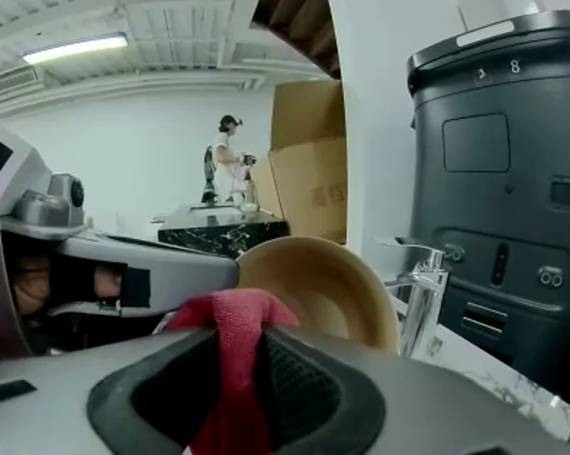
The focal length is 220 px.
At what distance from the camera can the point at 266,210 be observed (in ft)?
3.734

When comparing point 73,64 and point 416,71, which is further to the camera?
point 73,64

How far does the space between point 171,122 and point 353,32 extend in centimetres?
315.5

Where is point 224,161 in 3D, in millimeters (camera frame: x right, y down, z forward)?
(-718, -800, 2491)

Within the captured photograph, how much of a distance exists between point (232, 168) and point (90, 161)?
240.8 cm

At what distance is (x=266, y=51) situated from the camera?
242.9 cm

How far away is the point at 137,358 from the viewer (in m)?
0.057

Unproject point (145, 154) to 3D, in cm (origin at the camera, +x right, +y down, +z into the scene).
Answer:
(-211.5, -113.8, 282.6)

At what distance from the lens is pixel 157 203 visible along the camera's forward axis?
9.847 ft

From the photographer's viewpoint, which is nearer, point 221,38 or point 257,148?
point 221,38

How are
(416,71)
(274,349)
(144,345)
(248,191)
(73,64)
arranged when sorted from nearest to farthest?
(144,345) → (274,349) → (416,71) → (248,191) → (73,64)

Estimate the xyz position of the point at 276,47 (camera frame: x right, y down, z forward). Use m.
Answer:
(-0.019, -2.327, 2.346)

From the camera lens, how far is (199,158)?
10.302 ft

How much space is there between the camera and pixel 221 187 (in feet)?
8.365

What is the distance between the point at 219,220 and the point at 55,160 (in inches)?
148.73

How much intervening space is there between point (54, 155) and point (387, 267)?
4.498 m

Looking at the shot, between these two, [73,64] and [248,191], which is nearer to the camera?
[248,191]

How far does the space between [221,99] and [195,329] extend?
3.802 meters

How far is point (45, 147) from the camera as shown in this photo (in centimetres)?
213.6

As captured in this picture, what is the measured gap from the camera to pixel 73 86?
194.7 cm

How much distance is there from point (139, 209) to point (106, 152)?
1081 millimetres

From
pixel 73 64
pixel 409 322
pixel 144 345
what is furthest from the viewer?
pixel 73 64

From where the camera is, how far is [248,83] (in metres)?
3.036
